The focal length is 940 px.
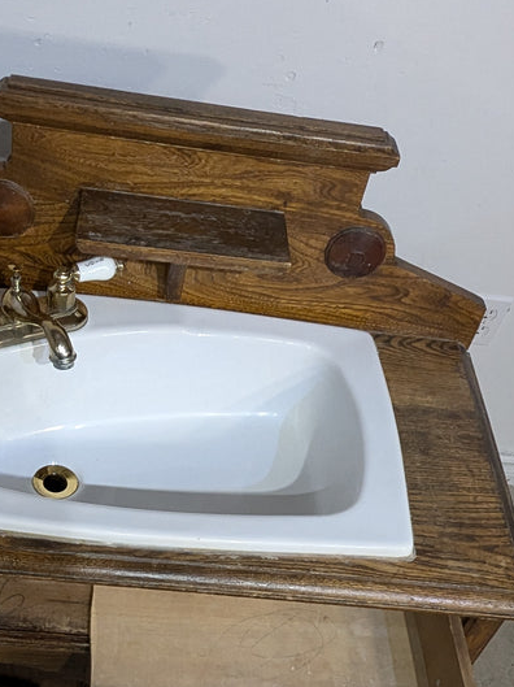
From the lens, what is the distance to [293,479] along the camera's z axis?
40.7 inches

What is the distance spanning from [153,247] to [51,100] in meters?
0.17

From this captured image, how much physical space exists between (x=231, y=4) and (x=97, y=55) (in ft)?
0.51

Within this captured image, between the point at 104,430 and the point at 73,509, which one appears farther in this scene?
the point at 104,430

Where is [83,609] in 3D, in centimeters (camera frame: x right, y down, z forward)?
(-21, 33, 111)

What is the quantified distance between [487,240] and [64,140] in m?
0.66

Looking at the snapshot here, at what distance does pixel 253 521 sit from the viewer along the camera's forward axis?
85 cm

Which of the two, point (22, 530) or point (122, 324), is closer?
point (22, 530)

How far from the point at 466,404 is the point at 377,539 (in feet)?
0.83

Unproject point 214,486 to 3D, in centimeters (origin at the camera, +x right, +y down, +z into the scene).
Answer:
(-5, 16, 102)

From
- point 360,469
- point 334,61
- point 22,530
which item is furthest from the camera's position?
point 334,61

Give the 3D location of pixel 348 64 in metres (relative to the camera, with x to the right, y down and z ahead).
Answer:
(0.10, -0.31, 1.13)

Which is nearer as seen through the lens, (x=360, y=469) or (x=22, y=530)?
(x=22, y=530)

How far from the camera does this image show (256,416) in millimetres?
1066

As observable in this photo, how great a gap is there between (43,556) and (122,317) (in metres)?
0.31

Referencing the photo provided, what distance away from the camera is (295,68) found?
112 cm

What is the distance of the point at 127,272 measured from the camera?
1038 mm

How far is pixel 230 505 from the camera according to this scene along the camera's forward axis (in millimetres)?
1006

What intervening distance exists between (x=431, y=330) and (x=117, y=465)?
0.39 metres

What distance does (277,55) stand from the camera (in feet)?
3.64

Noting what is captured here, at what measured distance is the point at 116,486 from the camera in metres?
0.98

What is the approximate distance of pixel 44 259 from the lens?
1.03 m

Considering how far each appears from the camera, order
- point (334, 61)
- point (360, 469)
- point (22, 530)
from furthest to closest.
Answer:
point (334, 61) > point (360, 469) > point (22, 530)
